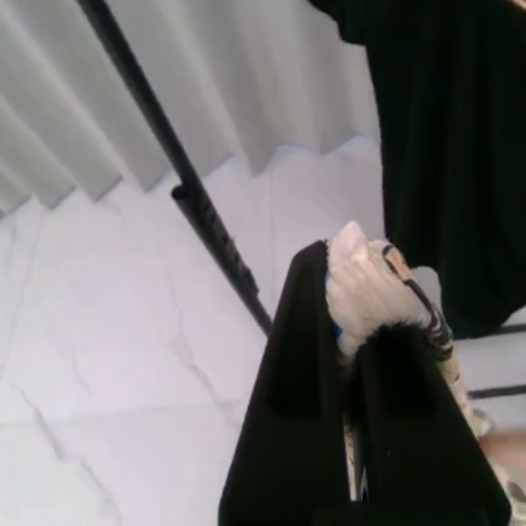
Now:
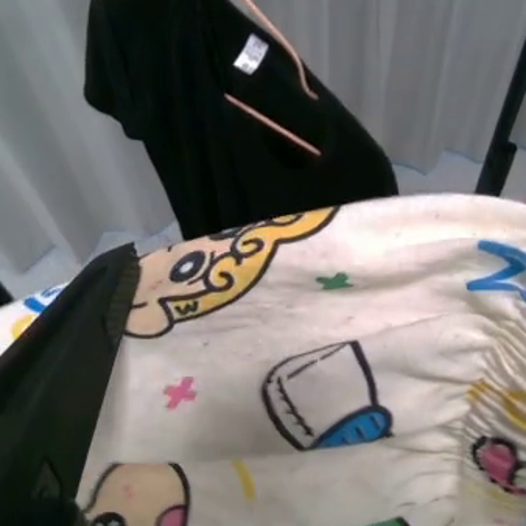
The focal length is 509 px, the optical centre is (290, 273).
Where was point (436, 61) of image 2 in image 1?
out of view
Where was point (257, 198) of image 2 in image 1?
[502, 121]
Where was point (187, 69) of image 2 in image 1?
out of view
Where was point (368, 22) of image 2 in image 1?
out of view
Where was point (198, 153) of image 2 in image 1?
[434, 62]
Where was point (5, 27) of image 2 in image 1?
out of view
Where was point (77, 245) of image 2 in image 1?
[252, 155]
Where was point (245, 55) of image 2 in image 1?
out of view
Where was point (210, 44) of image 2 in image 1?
out of view
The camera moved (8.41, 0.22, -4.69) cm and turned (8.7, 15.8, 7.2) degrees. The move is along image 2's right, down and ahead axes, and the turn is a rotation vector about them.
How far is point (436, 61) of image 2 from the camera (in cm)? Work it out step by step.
Same point in image 1: out of view, so can't triangulate
Estimated depth ≈ 143.7 cm
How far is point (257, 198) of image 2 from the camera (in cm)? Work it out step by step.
Same point in image 1: (502, 121)
Lens distortion: small
Without the rotation = (502, 121) rotated by (-8.7, -15.8, -7.2) degrees = (333, 195)
Shift in x = 333 - 257 = 76 px
Pixels from centre = 333 - 290 = 43 px
Depth = (focal length × move right - pixels from centre × move ahead) / shift = (509 × 8.41 - 43 × (-4.69)) / 76 = (4280.69 - (-201.67)) / 76 = 4482.36 / 76 = 59.0 cm
